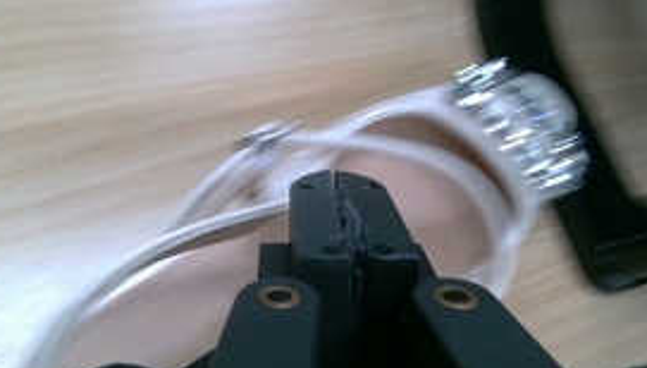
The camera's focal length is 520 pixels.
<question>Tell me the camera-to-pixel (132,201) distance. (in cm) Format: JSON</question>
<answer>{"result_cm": 17.9}</answer>
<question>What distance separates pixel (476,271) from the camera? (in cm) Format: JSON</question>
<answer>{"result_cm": 21.4}</answer>
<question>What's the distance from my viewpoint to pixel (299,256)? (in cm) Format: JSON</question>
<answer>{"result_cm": 8.2}</answer>
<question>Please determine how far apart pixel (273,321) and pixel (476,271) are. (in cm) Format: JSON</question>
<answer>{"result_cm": 16.2}</answer>
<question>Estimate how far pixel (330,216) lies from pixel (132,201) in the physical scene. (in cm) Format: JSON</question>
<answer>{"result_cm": 10.7}</answer>
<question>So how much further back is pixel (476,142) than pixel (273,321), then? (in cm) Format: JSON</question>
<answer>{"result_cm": 15.6}</answer>
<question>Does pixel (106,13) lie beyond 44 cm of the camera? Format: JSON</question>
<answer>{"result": false}</answer>
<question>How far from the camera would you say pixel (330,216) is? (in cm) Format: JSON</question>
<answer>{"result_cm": 9.7}</answer>
